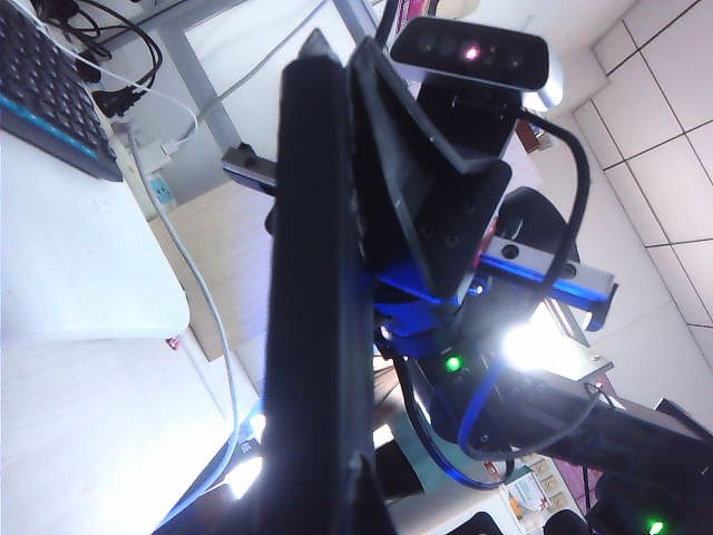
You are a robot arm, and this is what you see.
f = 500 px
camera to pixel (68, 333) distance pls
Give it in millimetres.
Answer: 305 mm
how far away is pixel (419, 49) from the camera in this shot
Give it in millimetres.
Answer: 237 mm
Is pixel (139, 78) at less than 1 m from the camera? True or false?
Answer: true
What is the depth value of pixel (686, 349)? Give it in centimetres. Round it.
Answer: 379 cm
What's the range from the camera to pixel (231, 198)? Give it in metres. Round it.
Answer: 0.64 m
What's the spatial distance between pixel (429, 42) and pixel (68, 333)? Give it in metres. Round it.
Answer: 0.26 m
